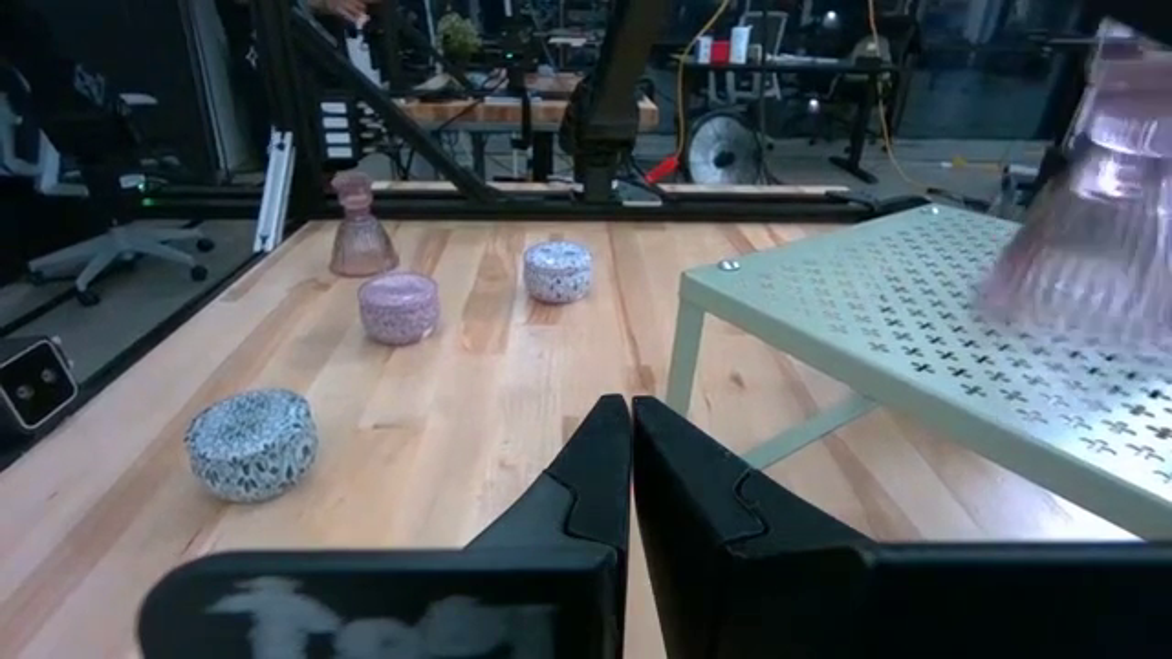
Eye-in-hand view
Question: I'm curious how wide the lilac round holder at x=400, y=293 is.
Answer: 2.3 in.

Question: From where this photo was taken, how far away is the pink patterned holder at x=363, y=255?
Answer: 23.5 in.

Question: I want to know how far the perforated pale green platform at x=852, y=299 is from the pink patterned holder at x=363, y=255.
Answer: 19.2 in.

